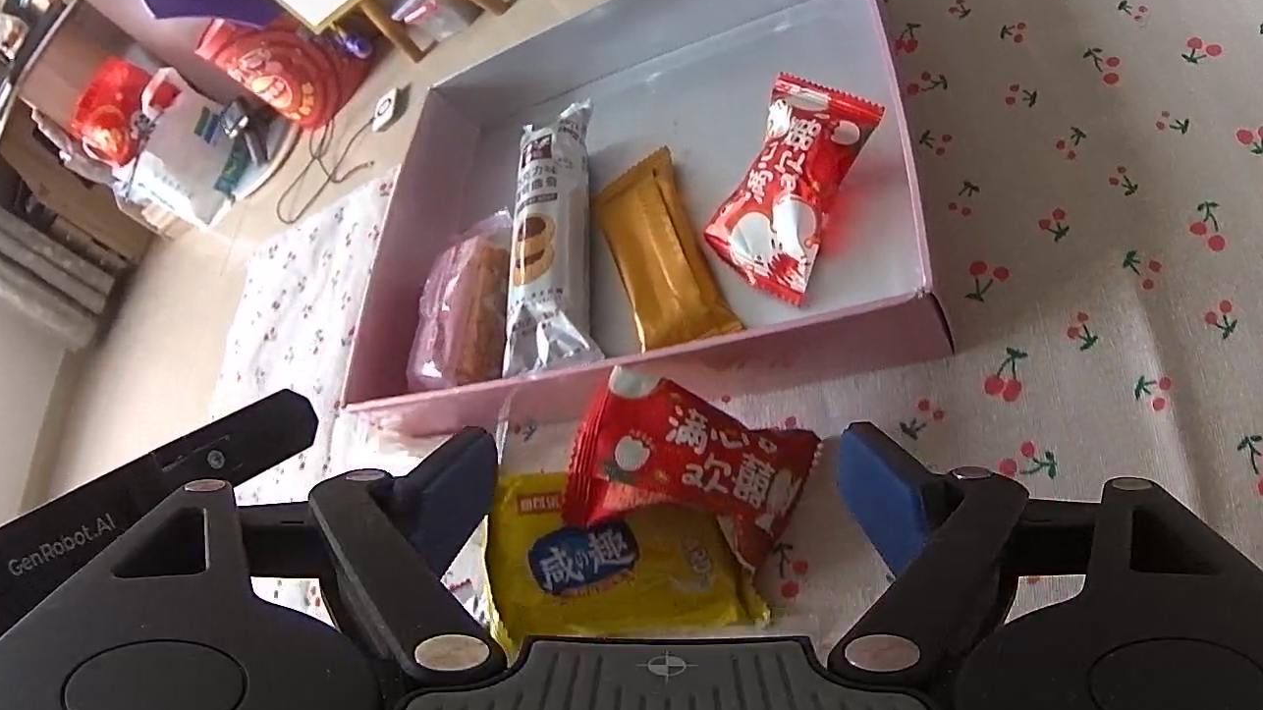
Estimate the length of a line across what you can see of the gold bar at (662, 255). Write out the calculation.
True size ≈ 3.4 cm
Edge pixels: (617, 274), (697, 241)
Apparent size = √((697 - 617)² + (274 - 241)²) = 87 px
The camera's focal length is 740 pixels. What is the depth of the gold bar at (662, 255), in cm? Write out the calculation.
Depth = focal length · true size / apparent size = 740 · 3.4 / 87 = 28.9 cm
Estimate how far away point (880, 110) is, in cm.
25.2
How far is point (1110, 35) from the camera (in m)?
0.236
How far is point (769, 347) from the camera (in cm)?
21.5
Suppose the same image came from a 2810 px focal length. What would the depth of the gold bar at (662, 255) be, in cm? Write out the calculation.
Depth = focal length · true size / apparent size = 2810 · 3.4 / 87 = 109.8 cm
